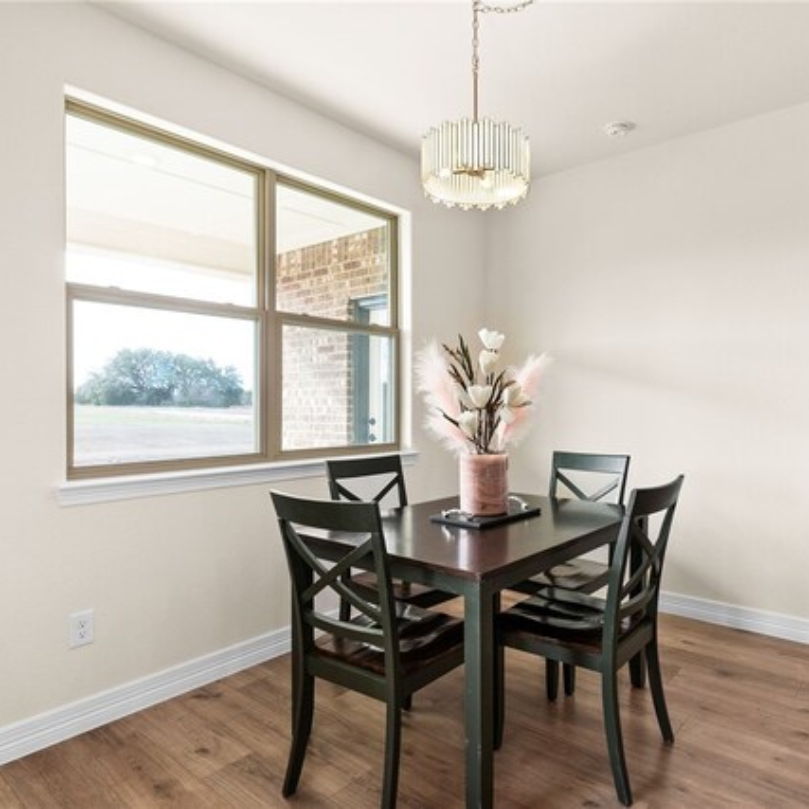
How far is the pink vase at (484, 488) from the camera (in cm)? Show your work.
Opposite edges: (484, 453), (484, 516)
Real size ≈ 23.7 cm
Size in the image = 516 - 453 = 63 px
Focal length ≈ 600 px
Depth = focal length × real size / size in the image = 600 × 23.7 / 63 = 225.7 cm
